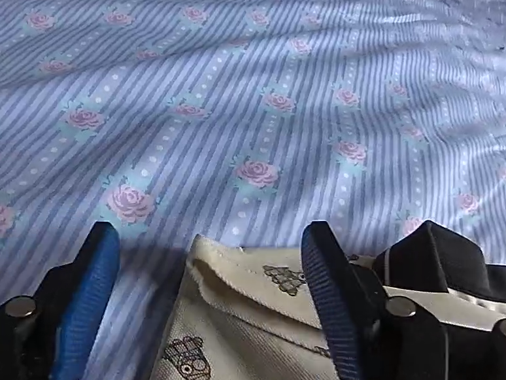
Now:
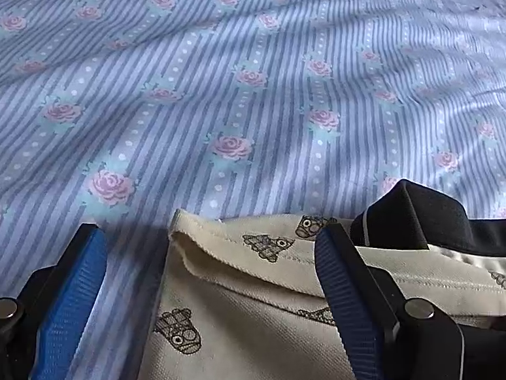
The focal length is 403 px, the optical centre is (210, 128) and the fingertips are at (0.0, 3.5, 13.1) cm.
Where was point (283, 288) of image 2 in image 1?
[300, 323]
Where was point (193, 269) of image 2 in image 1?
[209, 297]
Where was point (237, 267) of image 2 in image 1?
[255, 298]
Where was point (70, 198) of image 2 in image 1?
[88, 211]
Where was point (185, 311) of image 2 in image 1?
[197, 340]
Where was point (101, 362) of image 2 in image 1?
out of view
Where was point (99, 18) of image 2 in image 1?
[129, 25]
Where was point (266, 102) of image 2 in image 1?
[294, 129]
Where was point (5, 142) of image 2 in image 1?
[23, 144]
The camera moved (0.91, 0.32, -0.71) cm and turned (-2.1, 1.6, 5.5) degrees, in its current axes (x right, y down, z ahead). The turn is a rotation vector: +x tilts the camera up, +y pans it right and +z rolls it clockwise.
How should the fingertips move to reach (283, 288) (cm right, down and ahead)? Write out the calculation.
In image 1: (300, 323)
Lens distortion: too large to triangulate
Depth ≈ 15.7 cm
Right of the camera ≈ 3.1 cm
Down from the camera ≈ 6.7 cm
Offset = (right, down, depth) − fingertips = (3.1, 6.7, 15.7) − (0.0, 3.5, 13.1) = (3.1, 3.2, 2.6) cm
Is that point where the fingertips would close? no
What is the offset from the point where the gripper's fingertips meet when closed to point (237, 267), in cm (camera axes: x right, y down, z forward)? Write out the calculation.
In image 1: (255, 298)
Lens distortion: too large to triangulate
Depth ≈ 15.8 cm
Right of the camera ≈ 1.1 cm
Down from the camera ≈ 5.7 cm
Offset = (right, down, depth) − fingertips = (1.1, 5.7, 15.8) − (0.0, 3.5, 13.1) = (1.1, 2.2, 2.7) cm
Is that point where the fingertips would close? no
